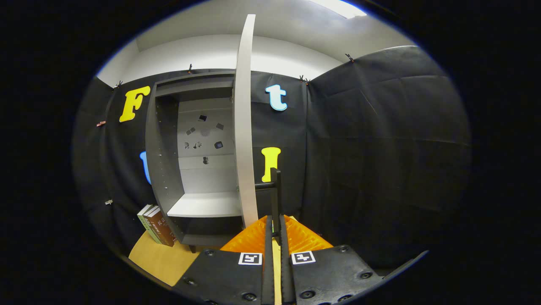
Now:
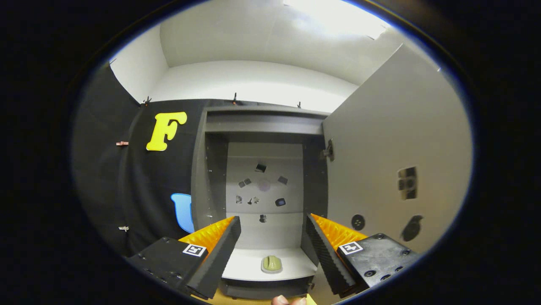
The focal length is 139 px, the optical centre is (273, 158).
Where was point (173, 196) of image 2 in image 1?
[141, 155]
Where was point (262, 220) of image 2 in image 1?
[205, 162]
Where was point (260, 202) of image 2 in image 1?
[202, 145]
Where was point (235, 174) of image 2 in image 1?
[183, 125]
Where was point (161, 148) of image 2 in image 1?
[130, 118]
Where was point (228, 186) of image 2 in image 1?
[178, 135]
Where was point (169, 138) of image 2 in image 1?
[136, 108]
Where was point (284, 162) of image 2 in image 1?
[220, 112]
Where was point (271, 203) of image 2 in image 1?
[211, 146]
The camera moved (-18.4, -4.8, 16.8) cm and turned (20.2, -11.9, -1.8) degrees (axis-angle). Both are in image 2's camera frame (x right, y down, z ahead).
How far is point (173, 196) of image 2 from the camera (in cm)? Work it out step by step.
In image 1: (141, 155)
Lens distortion: too large to triangulate
Depth ≈ 58.6 cm
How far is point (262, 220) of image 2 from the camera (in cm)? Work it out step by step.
In image 1: (205, 162)
Lens distortion: too large to triangulate
Depth ≈ 55.2 cm
